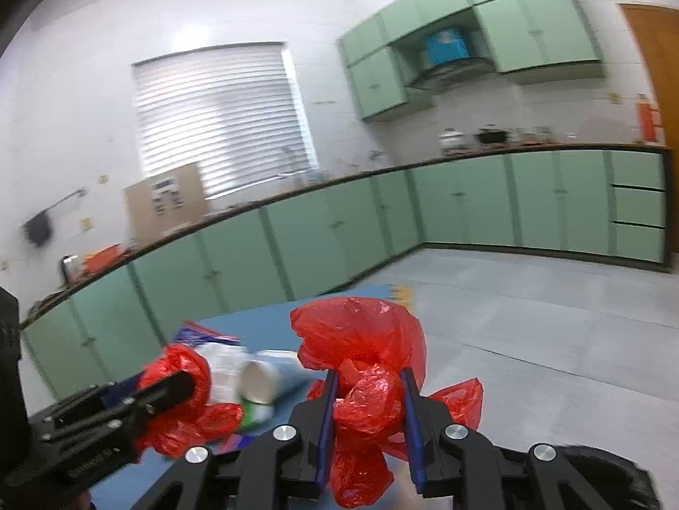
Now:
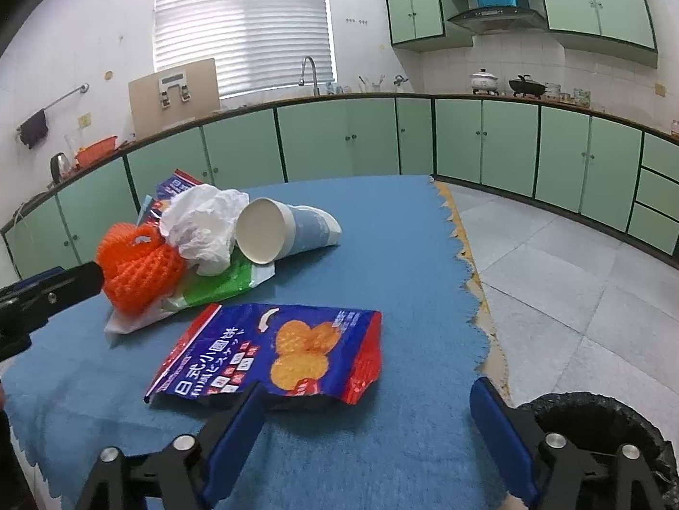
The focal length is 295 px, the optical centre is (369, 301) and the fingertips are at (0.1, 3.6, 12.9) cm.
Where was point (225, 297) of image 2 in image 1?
[243, 429]
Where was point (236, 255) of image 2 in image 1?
[244, 399]
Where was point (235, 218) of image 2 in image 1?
[237, 371]
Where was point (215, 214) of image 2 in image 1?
[222, 371]
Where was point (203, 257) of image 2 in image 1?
[222, 406]
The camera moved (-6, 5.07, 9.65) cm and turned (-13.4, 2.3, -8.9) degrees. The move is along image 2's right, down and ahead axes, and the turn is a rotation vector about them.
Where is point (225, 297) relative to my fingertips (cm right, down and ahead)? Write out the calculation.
In image 1: (243, 429)
Lens distortion: too large to triangulate
Estimated depth ≈ 19.3 cm
Right of the camera ≈ -10.3 cm
Down from the camera ≈ -0.3 cm
From the fingertips = (right, down, depth) − fingertips = (-10.3, -0.3, 19.3) − (0.1, 3.6, 12.9) = (-10.4, -3.9, 6.4) cm
Is that point where the fingertips would close? no
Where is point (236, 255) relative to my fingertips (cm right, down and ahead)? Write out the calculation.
In image 1: (244, 399)
Lens distortion: too large to triangulate
Estimated depth ≈ 22.3 cm
Right of the camera ≈ -11.0 cm
Down from the camera ≈ -3.7 cm
From the fingertips = (right, down, depth) − fingertips = (-11.0, -3.7, 22.3) − (0.1, 3.6, 12.9) = (-11.1, -7.3, 9.4) cm
Is that point where the fingertips would close? no
